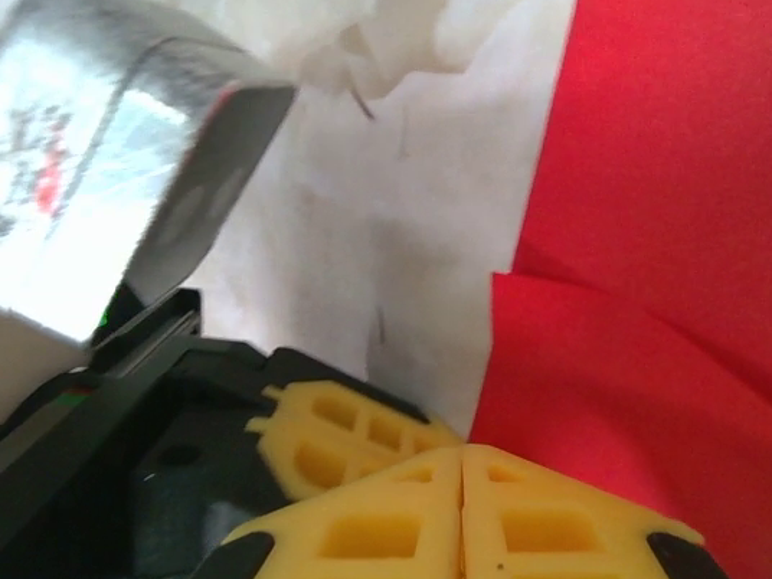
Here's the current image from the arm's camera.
Camera-to-silvery block @ (114, 180) range?
(A) 62 millimetres (B) 214 millimetres (C) 33 millimetres (D) 115 millimetres
-> (A) 62 millimetres
For the gripper to line up with the silvery block @ (114, 180), what vertical move in the gripper's own frame is needed?
(A) 53 millimetres up (B) 53 millimetres down
-> (A) 53 millimetres up
Could you work out how far sideways the hand has to go to line up with the silvery block @ (114, 180)?
(A) 39 millimetres to the right (B) 39 millimetres to the left
-> (B) 39 millimetres to the left
